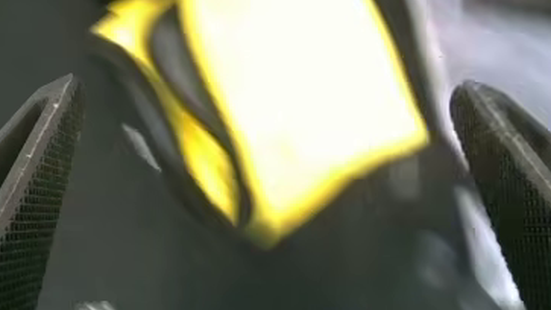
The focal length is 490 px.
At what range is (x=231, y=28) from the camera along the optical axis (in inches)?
9.94

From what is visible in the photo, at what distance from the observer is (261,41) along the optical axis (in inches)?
10.10

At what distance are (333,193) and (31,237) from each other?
23.6cm

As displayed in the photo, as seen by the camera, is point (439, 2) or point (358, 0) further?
point (439, 2)

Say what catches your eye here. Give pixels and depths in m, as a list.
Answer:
- yellow towel (278,66): 0.257 m

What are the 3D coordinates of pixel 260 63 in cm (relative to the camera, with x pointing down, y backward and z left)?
(-4.8, -25.4, 0.8)

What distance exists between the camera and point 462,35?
0.333 metres

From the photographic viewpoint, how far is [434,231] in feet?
1.069

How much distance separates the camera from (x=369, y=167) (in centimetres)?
31.8

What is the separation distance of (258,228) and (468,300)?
14.1cm

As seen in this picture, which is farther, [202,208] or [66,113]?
[202,208]

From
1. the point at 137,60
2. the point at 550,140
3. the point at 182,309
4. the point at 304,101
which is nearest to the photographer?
the point at 550,140

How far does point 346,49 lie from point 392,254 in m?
0.131

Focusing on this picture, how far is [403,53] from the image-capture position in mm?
331

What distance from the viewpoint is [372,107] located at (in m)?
0.270

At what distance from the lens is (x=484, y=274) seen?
0.330 meters

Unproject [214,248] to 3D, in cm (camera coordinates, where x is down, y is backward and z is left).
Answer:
(5.3, -28.7, 3.6)

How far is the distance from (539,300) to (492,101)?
0.042 metres
